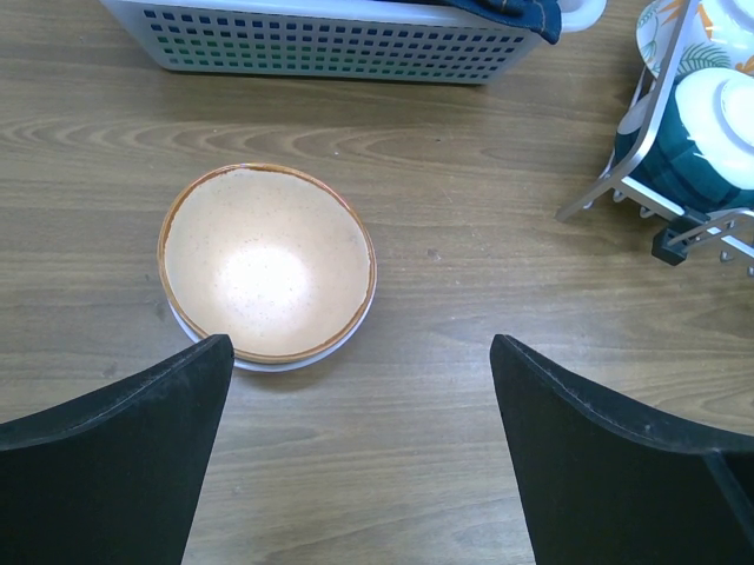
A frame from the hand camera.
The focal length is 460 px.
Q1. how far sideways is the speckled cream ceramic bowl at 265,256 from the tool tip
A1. Close to 67 mm left.

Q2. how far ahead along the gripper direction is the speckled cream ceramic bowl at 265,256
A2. About 124 mm along the axis.

